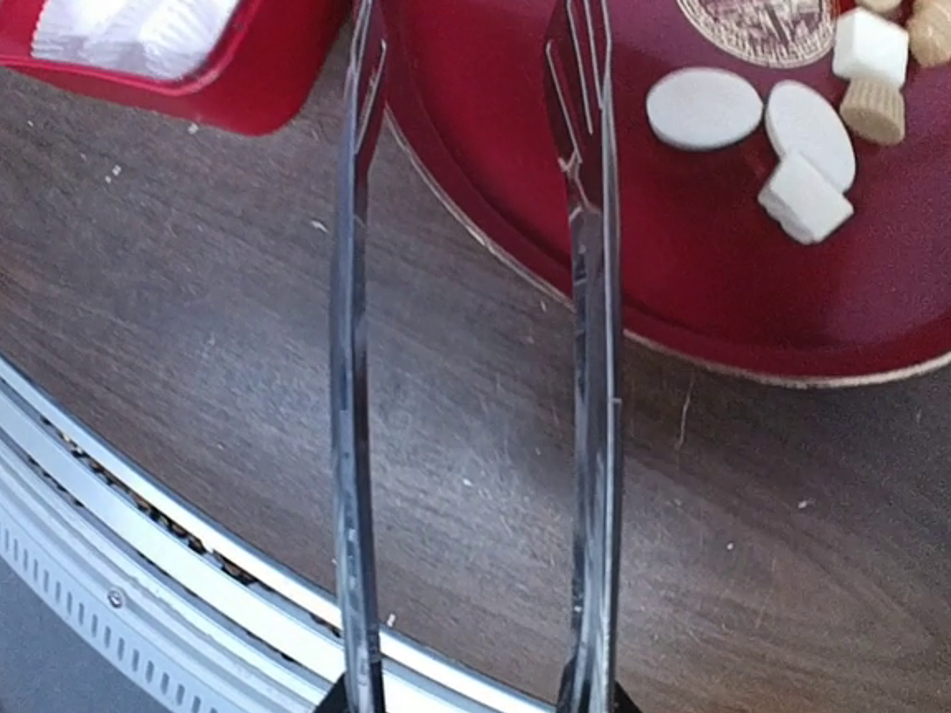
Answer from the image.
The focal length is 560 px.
Laying a cloth over one half of the frame, right or left, which half leaves the part of the dark red plate at (882, 301) uncovered? left
If this image were projected onto a see-through screen, is the cream cube at (872, 45) on the left or right for viewers on the projector's side? right
